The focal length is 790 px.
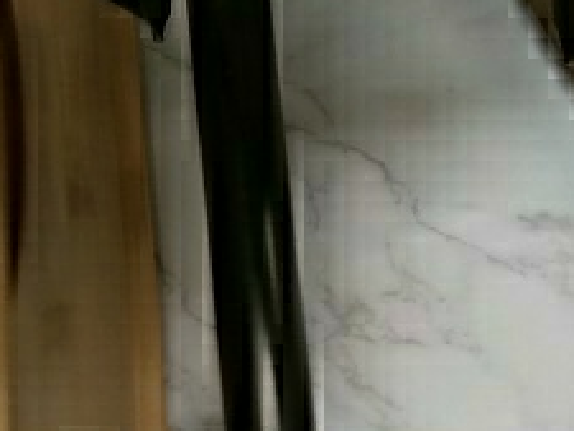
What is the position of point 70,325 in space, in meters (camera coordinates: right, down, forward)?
(-0.055, 0.028, 0.197)

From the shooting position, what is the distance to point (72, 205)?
0.673 feet

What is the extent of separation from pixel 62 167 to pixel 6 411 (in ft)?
0.24

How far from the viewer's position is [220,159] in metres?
0.19

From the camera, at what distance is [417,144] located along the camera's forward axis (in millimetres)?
277

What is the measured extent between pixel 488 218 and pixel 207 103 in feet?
0.40

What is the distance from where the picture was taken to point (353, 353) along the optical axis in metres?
0.27

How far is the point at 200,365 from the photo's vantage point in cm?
27.5

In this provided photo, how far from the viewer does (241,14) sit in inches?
7.58

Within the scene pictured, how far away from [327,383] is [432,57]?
0.12 metres

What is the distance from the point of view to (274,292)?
185mm

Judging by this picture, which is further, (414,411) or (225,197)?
(414,411)

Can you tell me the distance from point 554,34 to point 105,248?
0.545 feet

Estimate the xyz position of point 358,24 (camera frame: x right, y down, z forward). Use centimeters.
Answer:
(2.5, -6.8, 28.3)

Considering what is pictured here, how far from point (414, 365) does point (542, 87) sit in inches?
4.04

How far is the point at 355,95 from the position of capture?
0.920ft

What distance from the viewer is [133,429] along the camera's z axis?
0.23m

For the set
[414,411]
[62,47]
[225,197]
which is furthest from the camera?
[414,411]

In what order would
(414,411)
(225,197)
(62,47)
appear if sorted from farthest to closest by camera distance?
(414,411) > (62,47) > (225,197)

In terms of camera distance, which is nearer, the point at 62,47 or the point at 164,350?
the point at 62,47

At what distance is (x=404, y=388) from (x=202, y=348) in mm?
69

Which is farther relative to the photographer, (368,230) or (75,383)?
(368,230)

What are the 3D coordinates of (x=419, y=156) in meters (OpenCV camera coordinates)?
(0.045, -0.020, 0.276)
